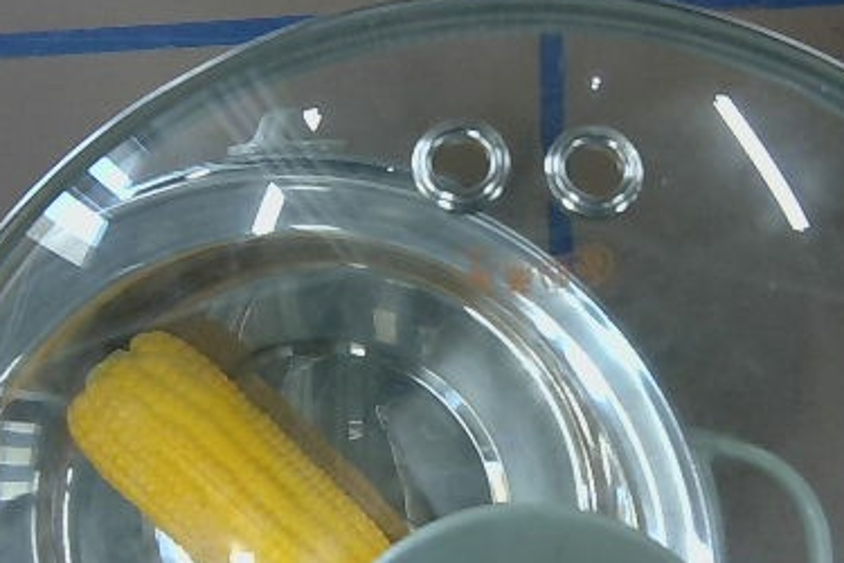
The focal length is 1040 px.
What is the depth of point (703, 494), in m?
0.308
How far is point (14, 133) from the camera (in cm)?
42.0
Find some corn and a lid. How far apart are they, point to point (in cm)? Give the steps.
Corn: pixel (160, 419), depth: about 26.7 cm
Lid: pixel (626, 206), depth: about 25.7 cm
Gap across the image: about 13.0 cm
Depth gap = 26.7 - 25.7 = 1.0 cm
Total distance = sqrt(gap across the image^2 + depth gap^2) = sqrt(13.0^2 + 1.0^2) = 13.0 cm
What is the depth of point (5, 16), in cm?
42.0
